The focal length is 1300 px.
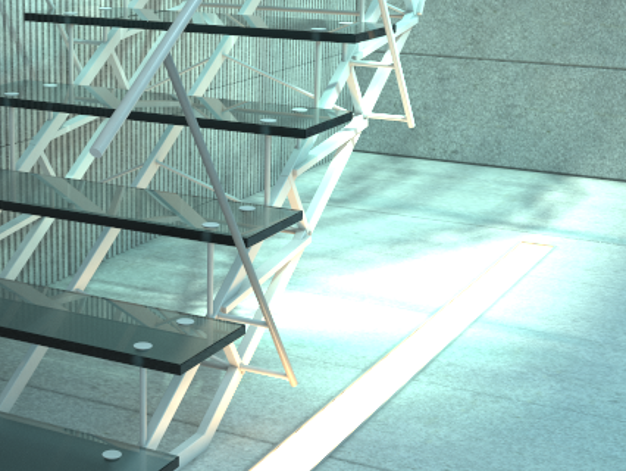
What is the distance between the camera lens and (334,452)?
2481 millimetres

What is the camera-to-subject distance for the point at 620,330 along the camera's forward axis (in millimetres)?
3218

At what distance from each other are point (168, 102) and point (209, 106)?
0.10m

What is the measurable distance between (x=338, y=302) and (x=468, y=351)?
430mm

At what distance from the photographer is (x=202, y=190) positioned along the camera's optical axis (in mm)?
4112

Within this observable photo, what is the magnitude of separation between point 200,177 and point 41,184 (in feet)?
4.73

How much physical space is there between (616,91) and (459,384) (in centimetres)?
221

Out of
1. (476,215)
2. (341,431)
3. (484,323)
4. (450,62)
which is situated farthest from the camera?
(450,62)

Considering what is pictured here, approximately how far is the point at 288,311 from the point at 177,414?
2.30 ft

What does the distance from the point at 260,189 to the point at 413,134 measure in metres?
0.85

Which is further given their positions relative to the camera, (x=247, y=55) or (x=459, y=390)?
(x=247, y=55)

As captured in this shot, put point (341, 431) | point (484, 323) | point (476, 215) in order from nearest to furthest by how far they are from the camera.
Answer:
point (341, 431) → point (484, 323) → point (476, 215)

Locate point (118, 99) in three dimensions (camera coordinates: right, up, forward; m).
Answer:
(-0.42, 0.29, 2.75)

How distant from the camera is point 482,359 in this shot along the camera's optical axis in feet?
9.80

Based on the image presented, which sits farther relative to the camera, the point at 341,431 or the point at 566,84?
the point at 566,84

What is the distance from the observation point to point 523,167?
4.94 m

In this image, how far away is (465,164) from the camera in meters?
5.03

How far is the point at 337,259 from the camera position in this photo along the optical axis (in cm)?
372

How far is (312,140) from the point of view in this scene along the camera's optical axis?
8.95 feet

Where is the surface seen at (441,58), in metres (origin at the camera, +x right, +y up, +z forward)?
(0.48, 0.67, 4.97)

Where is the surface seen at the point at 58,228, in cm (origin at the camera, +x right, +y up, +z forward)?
(-67, 2, 340)

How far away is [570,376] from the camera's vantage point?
2.91 metres

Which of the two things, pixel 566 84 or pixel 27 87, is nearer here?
pixel 27 87
